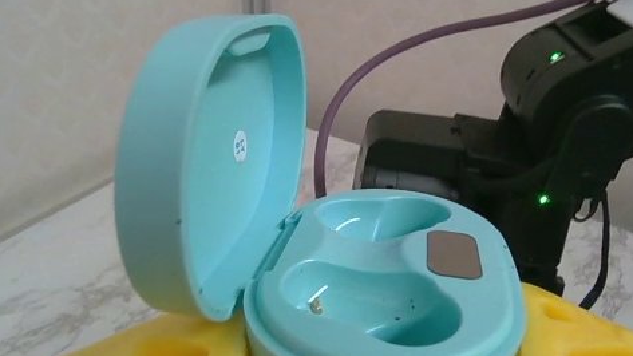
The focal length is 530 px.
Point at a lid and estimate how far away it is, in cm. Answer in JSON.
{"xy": [209, 161], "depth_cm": 7.9}
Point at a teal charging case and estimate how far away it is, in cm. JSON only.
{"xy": [380, 301], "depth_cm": 7.8}
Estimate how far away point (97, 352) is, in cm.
6.6
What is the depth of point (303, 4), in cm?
84.8
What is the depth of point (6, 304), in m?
0.48
